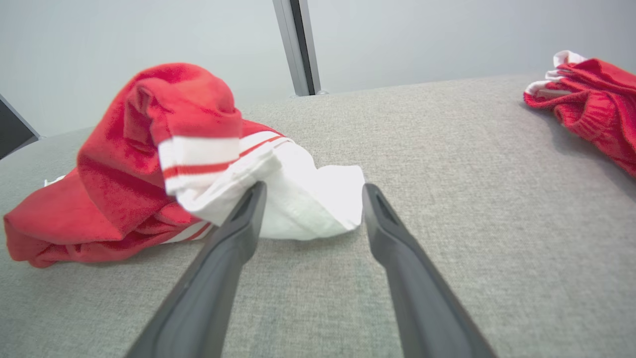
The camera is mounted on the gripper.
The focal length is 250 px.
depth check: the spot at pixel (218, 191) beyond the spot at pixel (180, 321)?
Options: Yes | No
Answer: Yes
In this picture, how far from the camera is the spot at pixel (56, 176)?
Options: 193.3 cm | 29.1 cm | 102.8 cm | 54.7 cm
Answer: 29.1 cm
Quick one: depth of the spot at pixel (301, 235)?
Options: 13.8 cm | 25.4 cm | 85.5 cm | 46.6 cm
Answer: 13.8 cm
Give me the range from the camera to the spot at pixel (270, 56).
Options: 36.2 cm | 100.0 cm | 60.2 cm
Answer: 60.2 cm
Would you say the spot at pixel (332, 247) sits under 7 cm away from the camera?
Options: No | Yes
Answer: No
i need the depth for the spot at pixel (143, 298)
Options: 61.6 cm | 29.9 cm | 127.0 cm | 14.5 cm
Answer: 14.5 cm
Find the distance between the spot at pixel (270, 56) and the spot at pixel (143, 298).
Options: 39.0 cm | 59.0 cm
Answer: 59.0 cm
